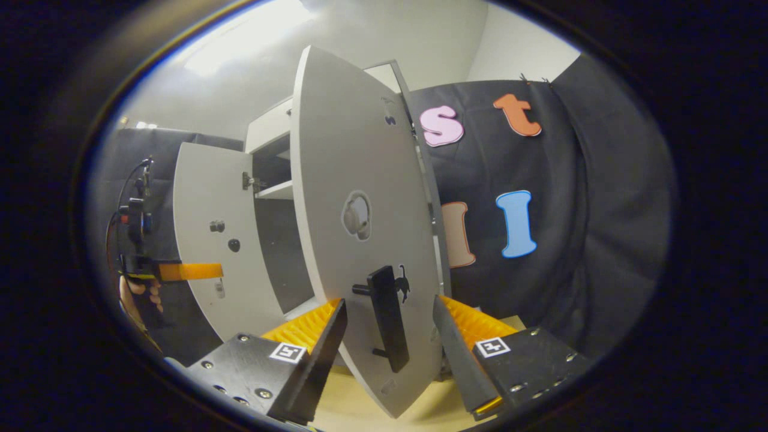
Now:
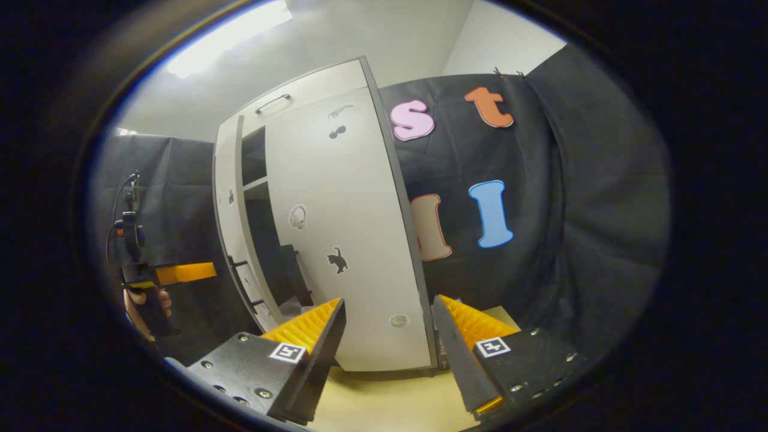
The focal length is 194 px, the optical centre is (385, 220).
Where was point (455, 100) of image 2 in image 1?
[484, 107]
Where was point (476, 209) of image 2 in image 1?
[502, 219]
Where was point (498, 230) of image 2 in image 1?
[522, 240]
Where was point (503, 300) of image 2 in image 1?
[520, 310]
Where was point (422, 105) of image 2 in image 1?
[451, 111]
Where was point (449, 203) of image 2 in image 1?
[475, 212]
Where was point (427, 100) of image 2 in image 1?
[456, 106]
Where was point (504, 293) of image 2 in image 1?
[523, 303]
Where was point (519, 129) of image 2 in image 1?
[546, 139]
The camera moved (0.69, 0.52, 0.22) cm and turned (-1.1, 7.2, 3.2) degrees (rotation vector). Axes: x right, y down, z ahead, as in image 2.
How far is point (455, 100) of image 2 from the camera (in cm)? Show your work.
Match in image 1: (484, 107)
Lens distortion: too large to triangulate
Depth by eye ≈ 71.7 cm
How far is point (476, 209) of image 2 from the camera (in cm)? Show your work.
Match in image 1: (502, 219)
Lens distortion: too large to triangulate
Depth by eye ≈ 71.9 cm
